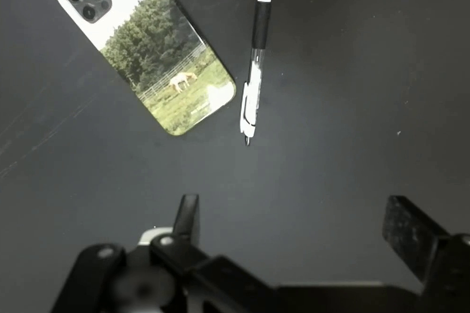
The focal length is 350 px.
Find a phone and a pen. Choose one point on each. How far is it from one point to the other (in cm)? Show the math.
Phone: at (161, 66), depth: about 28.5 cm
Pen: at (254, 82), depth: about 29.6 cm
Gap in the image plane: about 7.8 cm
Depth gap = 29.6 - 28.5 = 1.1 cm
Straight-line distance = sqrt(gap in the image plane^2 + depth gap^2) = sqrt(7.8^2 + 1.1^2) = 7.9 cm
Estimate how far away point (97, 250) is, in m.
0.11
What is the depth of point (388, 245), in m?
0.39
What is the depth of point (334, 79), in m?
0.30
